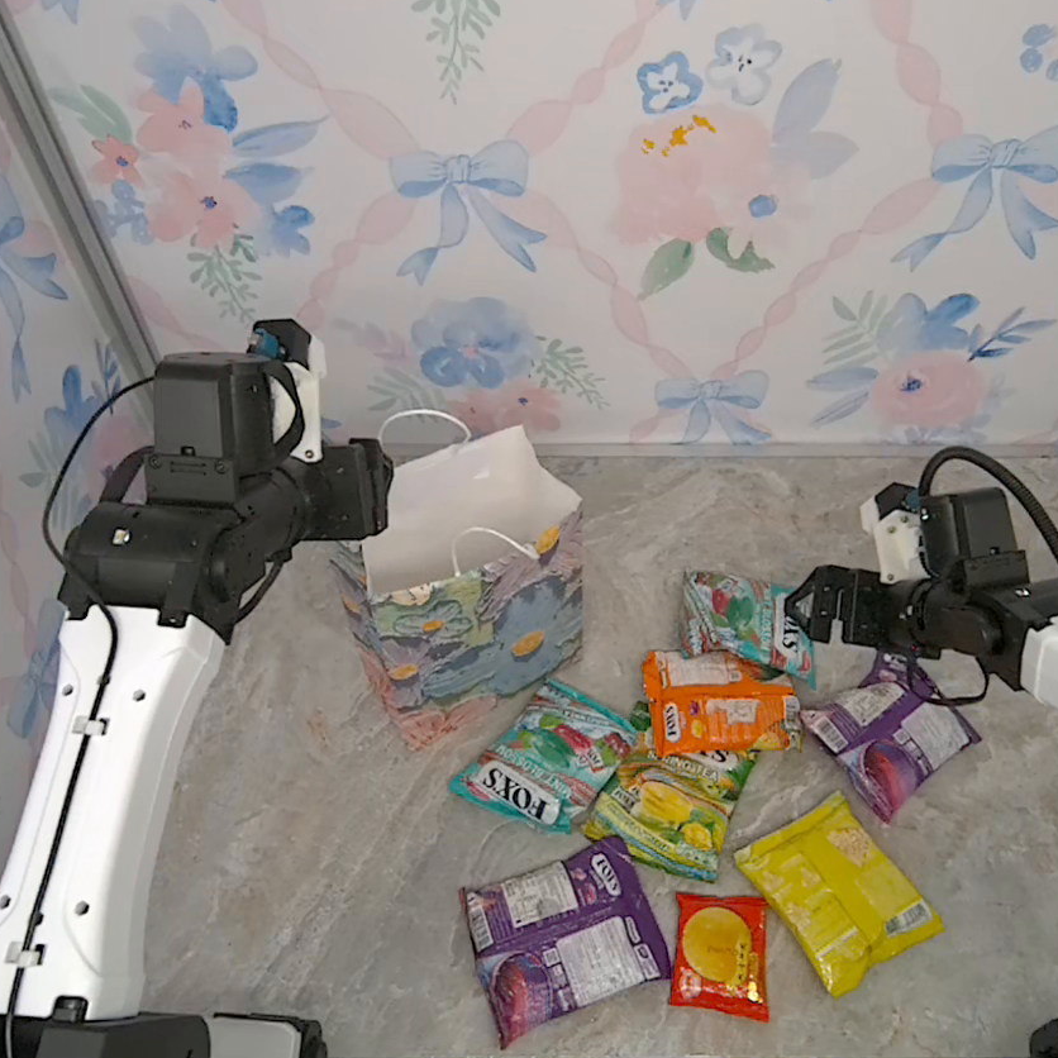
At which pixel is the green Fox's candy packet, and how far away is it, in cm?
(553, 767), 91.4 cm
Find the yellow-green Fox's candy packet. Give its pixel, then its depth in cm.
(671, 813), 88.9 cm
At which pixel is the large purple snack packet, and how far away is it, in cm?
(557, 938), 82.0 cm
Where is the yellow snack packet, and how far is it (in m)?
(856, 906), 0.839 m
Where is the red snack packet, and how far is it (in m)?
(720, 942), 0.835 m
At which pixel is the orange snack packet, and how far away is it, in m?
(727, 704), 0.958 m
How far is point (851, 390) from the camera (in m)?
1.204
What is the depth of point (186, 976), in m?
0.827
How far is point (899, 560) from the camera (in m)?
1.128
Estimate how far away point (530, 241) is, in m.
1.043
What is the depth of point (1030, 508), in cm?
65.1
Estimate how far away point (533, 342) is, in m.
1.149
